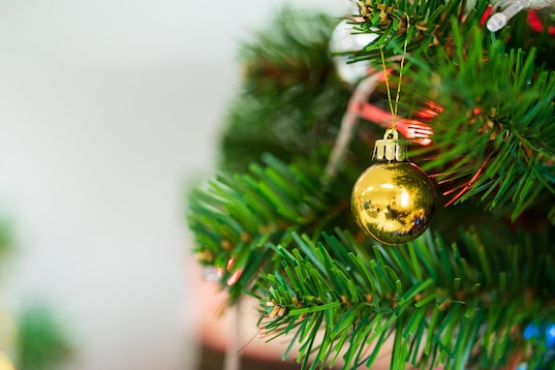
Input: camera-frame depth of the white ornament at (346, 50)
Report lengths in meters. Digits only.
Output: 0.406
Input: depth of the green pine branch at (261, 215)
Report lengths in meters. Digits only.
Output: 0.386
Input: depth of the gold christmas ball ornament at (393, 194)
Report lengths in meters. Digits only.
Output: 0.321
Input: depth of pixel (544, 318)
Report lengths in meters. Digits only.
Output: 0.353
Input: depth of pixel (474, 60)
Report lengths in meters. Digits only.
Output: 0.286
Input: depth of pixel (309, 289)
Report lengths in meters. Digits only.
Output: 0.330
